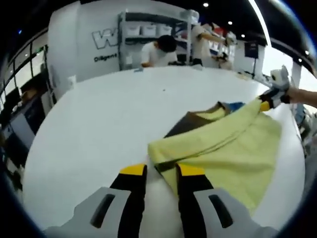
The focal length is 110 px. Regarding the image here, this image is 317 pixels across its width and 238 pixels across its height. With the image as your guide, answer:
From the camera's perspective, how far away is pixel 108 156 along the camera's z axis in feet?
0.472

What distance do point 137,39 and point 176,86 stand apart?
2.079m

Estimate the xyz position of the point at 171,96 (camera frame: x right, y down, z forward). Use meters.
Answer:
(0.033, -0.070, 0.324)

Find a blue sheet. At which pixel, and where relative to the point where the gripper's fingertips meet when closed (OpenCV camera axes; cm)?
(233,105), offset (22.6, -9.3, 14.4)

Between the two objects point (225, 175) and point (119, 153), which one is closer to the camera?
point (225, 175)

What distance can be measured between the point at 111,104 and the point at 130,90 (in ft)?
0.371

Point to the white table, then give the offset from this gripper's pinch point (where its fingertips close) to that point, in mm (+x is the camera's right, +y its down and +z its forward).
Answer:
(109, 129), offset (-102, -30, 71)

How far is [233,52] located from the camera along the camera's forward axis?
10.272ft

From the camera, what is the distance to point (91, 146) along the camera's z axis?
156 millimetres

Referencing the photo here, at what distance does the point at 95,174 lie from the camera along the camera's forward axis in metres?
0.114

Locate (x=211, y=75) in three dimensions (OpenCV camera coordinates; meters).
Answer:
(0.387, -0.330, 0.694)

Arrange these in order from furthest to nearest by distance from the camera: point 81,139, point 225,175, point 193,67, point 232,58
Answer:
point 232,58 > point 193,67 > point 81,139 > point 225,175

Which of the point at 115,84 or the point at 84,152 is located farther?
the point at 115,84

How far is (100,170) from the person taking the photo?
0.122 metres

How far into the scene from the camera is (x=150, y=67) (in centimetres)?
83.5

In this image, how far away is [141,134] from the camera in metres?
0.187

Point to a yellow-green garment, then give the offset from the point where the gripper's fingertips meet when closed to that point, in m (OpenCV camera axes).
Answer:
[233,149], offset (0.122, -0.001, 0.015)

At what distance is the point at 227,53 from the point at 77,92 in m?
4.586

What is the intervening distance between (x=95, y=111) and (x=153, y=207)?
0.269 meters

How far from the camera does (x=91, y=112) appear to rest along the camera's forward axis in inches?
9.68
